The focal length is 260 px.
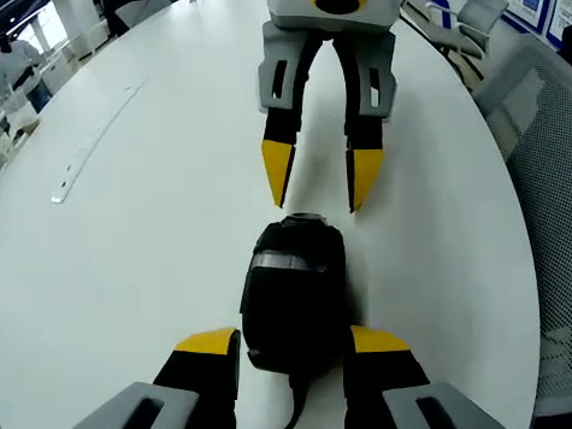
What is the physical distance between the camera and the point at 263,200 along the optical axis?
0.23m

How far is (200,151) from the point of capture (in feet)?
0.89

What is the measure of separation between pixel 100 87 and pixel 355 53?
0.65 meters

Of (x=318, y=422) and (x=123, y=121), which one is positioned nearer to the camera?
(x=318, y=422)

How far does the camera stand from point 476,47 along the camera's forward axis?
1194mm

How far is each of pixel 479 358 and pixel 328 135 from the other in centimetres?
26.2

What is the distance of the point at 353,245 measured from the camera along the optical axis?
0.20m

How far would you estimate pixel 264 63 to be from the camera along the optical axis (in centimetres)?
15.0

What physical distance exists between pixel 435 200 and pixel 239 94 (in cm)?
27.9

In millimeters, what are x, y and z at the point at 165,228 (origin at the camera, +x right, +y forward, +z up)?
(-115, 223, -13)

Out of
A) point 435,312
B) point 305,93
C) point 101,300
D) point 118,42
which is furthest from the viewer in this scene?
point 118,42

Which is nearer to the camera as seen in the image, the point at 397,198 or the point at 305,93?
the point at 397,198

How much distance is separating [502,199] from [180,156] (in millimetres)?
365

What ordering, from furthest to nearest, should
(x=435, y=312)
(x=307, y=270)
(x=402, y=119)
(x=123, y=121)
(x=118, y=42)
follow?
(x=118, y=42)
(x=123, y=121)
(x=402, y=119)
(x=435, y=312)
(x=307, y=270)

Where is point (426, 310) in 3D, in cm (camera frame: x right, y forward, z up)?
(10.7, 16.4, -7.4)

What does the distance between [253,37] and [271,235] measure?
1.667 feet

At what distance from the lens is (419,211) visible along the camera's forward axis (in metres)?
0.21

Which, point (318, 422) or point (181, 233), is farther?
point (181, 233)

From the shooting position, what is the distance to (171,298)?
18.9 cm

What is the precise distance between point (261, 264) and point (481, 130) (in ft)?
1.09

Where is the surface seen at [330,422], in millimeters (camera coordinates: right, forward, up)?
(29, 132, -145)

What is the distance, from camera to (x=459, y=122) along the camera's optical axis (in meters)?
0.26

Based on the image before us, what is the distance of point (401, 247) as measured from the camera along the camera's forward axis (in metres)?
0.19
